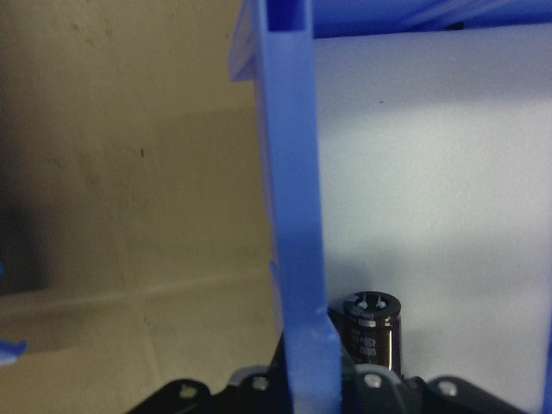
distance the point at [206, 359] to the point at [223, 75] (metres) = 0.234
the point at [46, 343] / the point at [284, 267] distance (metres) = 0.314
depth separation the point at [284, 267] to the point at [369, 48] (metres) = 0.093
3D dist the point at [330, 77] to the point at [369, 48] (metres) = 0.023
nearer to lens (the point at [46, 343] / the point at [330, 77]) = point at [330, 77]
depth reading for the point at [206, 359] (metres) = 0.344
